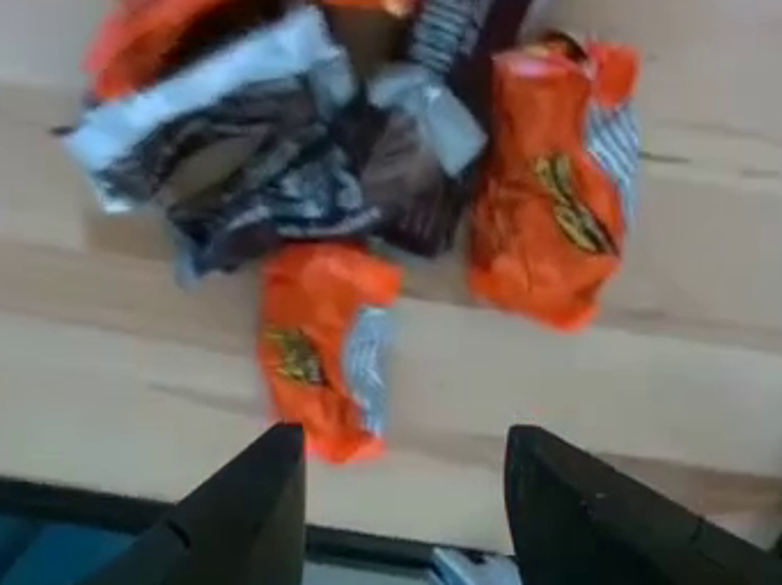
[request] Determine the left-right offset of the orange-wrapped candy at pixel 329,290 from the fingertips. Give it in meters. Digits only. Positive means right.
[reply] -0.017
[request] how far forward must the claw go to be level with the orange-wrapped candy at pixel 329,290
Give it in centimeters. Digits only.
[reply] 8.0
